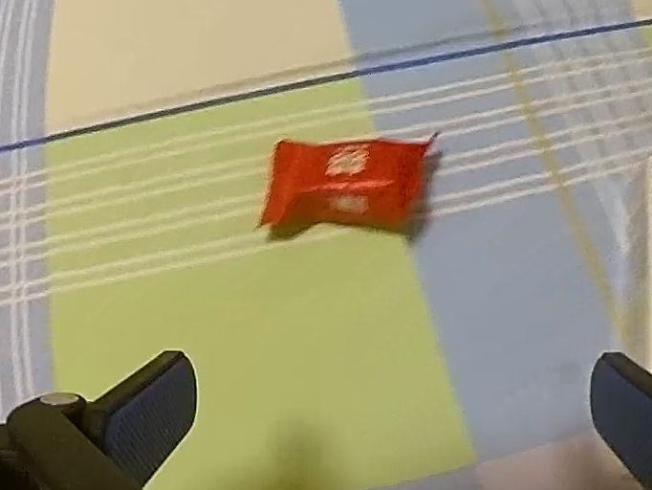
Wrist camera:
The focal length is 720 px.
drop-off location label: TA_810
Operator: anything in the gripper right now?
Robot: No, nothing between the fingers
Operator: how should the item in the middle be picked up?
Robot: Gently, across its narrow middle
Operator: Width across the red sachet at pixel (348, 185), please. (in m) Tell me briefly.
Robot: Edge to edge, the red sachet at pixel (348, 185) spans 0.033 m.
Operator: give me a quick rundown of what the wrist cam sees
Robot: A small red wrapped packet with pale printing lies on a green, blue and cream checked surface with white and dark blue stripes. Two dark gripper fingers show at the lower left and lower right. Something pale is partly visible at the right edge.
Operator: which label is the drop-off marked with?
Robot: The drop-off label is TA_810.
